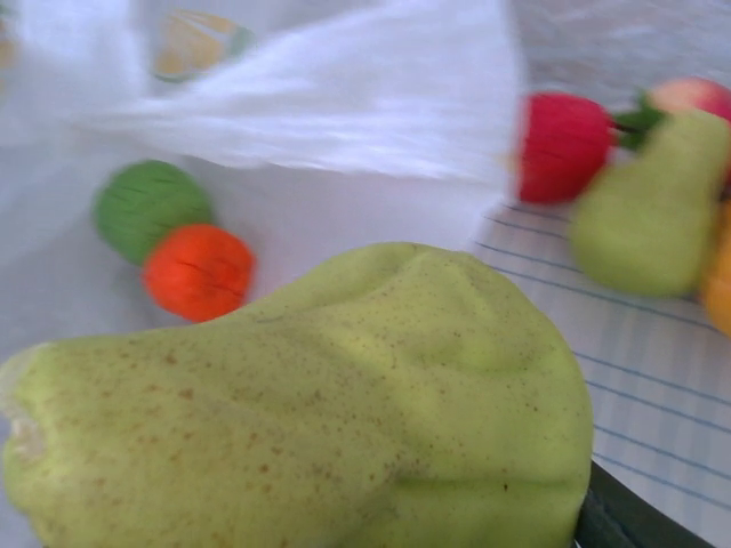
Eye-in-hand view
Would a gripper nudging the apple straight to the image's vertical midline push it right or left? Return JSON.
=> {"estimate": "left"}
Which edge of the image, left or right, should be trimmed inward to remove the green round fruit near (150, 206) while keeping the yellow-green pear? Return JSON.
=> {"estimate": "left"}
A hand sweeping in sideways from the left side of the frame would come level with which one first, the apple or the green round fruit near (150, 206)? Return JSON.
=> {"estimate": "the green round fruit"}
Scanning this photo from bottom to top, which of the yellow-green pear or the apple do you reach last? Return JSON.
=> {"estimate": "the apple"}
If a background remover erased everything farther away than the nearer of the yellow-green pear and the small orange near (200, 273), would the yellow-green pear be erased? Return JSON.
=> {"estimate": "no"}
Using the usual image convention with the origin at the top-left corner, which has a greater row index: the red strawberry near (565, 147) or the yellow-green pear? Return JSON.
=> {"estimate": "the yellow-green pear"}
